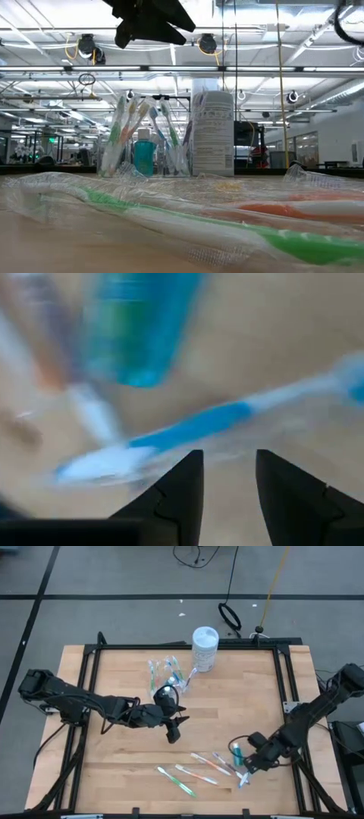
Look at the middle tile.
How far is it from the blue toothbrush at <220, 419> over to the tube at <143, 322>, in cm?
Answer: 5.5 cm
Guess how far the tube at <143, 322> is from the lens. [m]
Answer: 0.124 m
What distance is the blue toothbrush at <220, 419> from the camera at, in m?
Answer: 0.133 m
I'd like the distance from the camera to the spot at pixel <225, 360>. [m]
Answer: 0.120 m
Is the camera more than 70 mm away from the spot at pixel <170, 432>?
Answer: Yes
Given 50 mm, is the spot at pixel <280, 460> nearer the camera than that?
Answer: No
